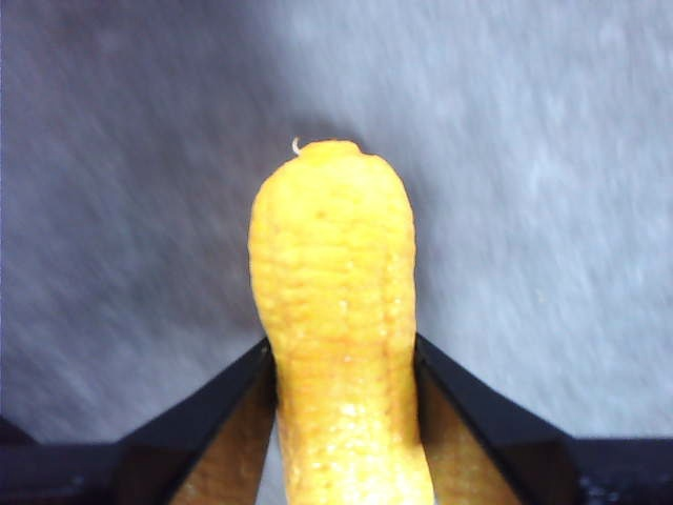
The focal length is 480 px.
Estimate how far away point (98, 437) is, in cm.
9.2
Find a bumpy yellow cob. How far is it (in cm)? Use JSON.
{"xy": [332, 247], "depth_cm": 10.9}
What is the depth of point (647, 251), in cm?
17.3
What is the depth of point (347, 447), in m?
0.113
